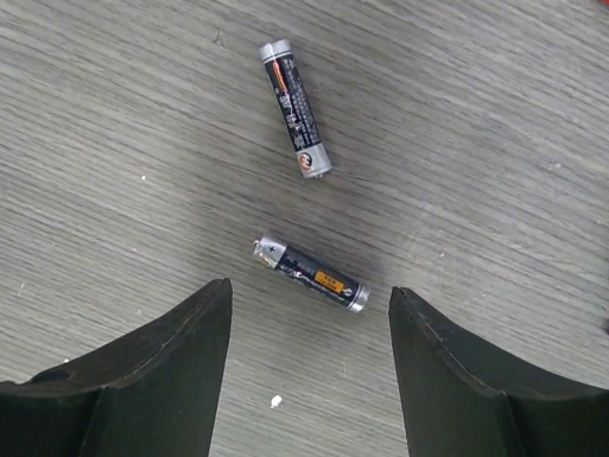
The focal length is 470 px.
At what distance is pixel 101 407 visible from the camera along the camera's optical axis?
6.2 cm

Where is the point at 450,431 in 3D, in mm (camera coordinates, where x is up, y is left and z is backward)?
(-36, -26, -81)

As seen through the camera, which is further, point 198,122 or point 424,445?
point 198,122

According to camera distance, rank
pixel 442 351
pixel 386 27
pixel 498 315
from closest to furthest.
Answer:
pixel 442 351, pixel 386 27, pixel 498 315

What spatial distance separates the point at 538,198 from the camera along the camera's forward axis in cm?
15.7

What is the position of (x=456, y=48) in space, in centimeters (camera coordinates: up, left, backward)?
(5.7, -4.8, -14.7)

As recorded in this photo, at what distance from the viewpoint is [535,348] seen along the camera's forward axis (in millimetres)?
170

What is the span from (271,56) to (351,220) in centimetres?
5.9

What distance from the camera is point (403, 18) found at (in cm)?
14.5

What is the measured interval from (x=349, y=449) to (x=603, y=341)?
0.106 meters

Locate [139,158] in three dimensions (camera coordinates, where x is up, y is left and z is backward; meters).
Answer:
(0.023, 0.055, -0.157)

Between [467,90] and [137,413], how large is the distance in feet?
0.435

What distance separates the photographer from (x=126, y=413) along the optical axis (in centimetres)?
7.0

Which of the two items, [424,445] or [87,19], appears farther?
[87,19]

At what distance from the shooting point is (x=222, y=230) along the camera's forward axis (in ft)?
0.531

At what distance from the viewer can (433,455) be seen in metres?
0.092

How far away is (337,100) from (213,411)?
101 mm

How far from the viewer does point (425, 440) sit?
10.0cm

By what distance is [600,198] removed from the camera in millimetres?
157

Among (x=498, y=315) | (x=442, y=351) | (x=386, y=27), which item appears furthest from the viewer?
(x=498, y=315)

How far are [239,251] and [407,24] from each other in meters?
0.092

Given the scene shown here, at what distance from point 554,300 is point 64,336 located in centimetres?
18.1

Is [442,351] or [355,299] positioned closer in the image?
[442,351]
